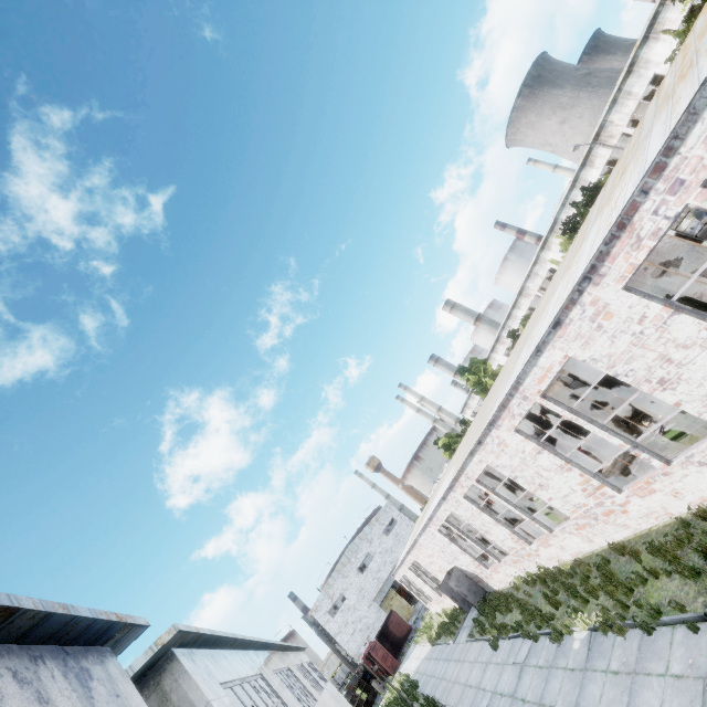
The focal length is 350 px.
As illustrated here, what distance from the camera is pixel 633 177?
6.31m

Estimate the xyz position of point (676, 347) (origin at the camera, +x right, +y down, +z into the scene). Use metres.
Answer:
(6.26, -0.12, 6.85)

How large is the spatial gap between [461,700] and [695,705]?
13.5 meters

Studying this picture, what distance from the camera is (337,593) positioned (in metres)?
49.5

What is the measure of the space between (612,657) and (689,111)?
11294 millimetres

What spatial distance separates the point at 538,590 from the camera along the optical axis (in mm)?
14656

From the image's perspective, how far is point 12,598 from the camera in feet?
12.1

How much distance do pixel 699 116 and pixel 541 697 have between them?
46.5 feet

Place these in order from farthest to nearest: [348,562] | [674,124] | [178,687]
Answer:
[348,562], [178,687], [674,124]

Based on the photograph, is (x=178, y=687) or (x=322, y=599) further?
(x=322, y=599)

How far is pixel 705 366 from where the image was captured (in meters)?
6.73

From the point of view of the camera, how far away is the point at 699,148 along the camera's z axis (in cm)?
511

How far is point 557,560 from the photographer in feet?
46.4

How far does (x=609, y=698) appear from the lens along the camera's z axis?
779 cm

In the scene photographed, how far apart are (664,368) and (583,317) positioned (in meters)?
1.80

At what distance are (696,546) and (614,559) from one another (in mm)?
3938

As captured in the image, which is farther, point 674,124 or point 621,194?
point 621,194

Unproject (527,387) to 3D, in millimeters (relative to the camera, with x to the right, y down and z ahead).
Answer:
(4814, 932, 9781)

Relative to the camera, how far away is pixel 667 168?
5441 millimetres

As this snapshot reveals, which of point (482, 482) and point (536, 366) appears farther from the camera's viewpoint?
point (482, 482)

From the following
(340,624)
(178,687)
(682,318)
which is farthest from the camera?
(340,624)

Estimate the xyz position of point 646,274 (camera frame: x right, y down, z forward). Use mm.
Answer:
(7402, -1993, 8922)

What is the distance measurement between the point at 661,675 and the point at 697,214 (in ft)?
75.7
